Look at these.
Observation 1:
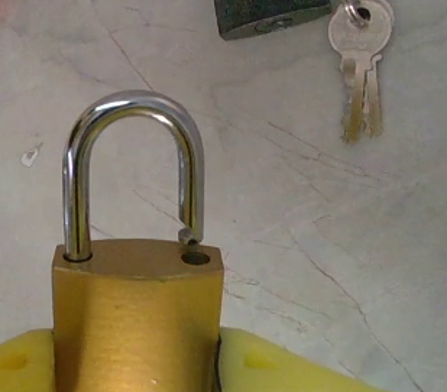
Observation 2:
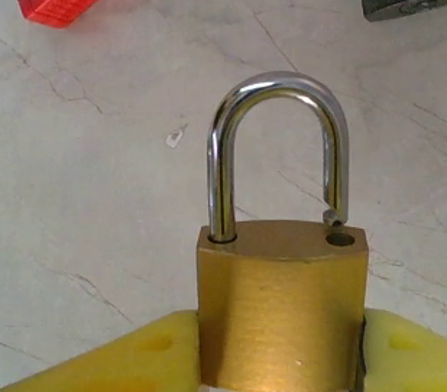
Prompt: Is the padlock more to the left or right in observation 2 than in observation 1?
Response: right

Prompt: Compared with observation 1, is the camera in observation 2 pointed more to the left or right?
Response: left

